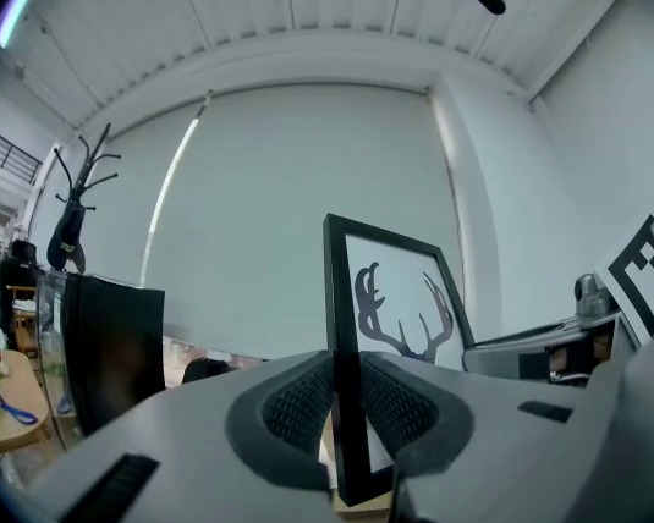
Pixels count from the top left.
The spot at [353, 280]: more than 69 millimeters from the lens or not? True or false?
true
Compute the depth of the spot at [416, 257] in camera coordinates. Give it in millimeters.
166 millimeters
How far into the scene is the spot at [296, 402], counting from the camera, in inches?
2.8 inches
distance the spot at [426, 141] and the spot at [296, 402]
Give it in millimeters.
1328 millimeters
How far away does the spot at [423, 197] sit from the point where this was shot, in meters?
0.843 meters
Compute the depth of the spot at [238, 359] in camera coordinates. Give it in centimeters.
72.7 centimeters
